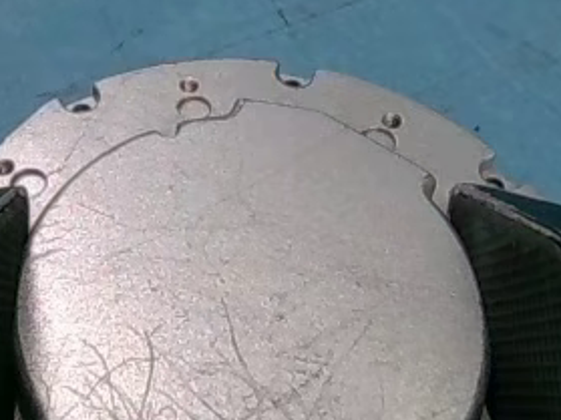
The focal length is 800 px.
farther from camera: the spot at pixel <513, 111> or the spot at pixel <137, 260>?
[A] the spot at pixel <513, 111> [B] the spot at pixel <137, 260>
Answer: A
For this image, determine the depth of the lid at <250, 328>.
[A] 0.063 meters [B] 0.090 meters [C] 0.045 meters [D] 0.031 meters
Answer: B
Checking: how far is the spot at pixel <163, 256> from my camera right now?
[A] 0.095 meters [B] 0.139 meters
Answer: A
